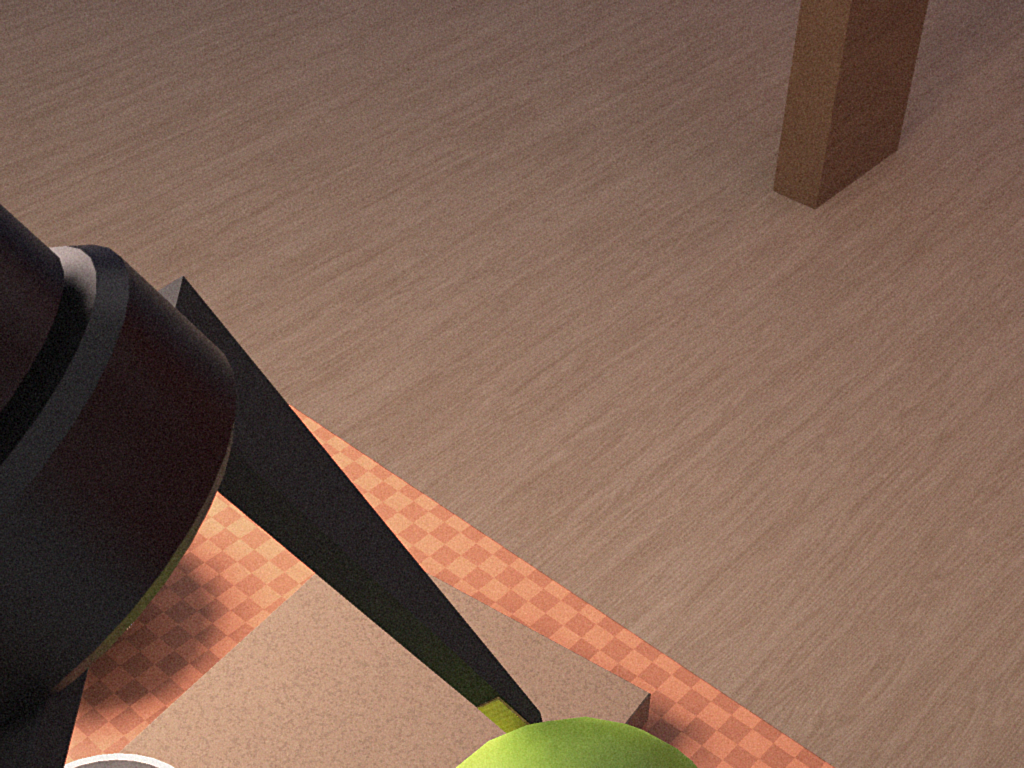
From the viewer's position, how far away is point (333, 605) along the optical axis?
759 millimetres

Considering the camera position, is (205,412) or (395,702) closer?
(205,412)

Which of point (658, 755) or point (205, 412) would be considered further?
point (658, 755)

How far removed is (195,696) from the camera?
713mm

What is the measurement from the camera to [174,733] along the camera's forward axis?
2.282 ft

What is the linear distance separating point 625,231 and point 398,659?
6.705 ft

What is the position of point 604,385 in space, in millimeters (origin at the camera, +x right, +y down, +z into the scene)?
(151, 2, 2366)

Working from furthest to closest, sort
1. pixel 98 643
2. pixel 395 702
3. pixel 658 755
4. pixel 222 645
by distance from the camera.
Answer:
pixel 222 645, pixel 395 702, pixel 658 755, pixel 98 643

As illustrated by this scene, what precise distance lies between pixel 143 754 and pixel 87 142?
2.44 metres

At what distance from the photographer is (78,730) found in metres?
0.72

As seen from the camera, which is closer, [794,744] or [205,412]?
[205,412]

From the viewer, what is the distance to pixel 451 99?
10.148ft

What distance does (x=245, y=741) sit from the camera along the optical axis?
692 mm

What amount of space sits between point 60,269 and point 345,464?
0.69 metres

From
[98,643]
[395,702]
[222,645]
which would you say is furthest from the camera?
[222,645]

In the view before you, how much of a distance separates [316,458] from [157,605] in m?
0.55

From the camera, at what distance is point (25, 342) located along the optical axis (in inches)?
6.94

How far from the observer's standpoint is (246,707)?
2.322 feet

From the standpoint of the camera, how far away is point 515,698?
0.30 meters

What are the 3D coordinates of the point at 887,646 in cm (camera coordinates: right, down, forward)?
(50.4, 35.2, 195.1)

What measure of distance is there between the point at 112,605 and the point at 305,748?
21.03 inches

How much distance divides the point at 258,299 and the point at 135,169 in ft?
1.71

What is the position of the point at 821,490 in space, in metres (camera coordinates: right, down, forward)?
(0.465, 0.160, 2.182)
